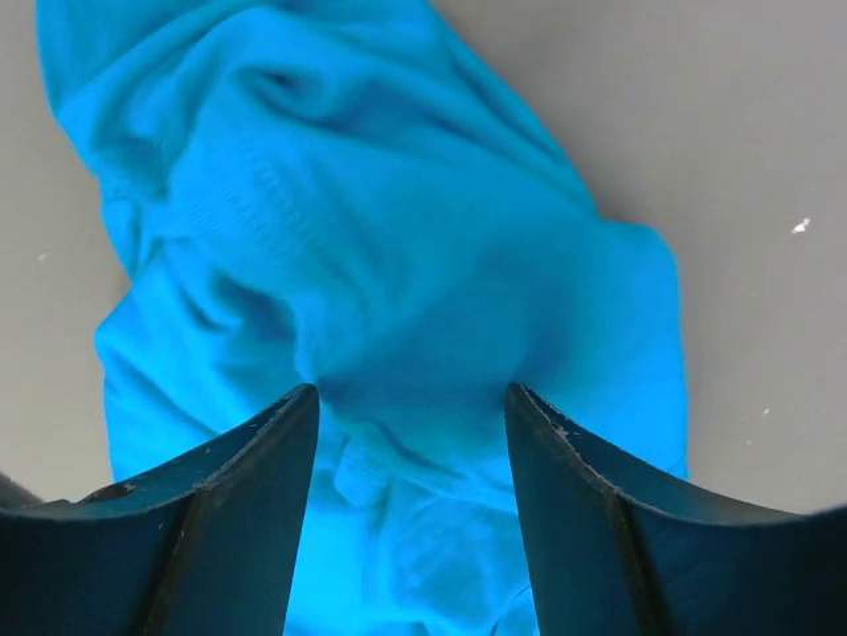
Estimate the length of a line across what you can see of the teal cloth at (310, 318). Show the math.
Actual size: about 18.0 cm
Endpoints: (107, 318), (678, 318)
Size in the image = 678 - 107 = 571 px
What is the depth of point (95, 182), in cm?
17.3
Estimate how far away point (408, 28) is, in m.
0.144
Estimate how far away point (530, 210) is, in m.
0.153
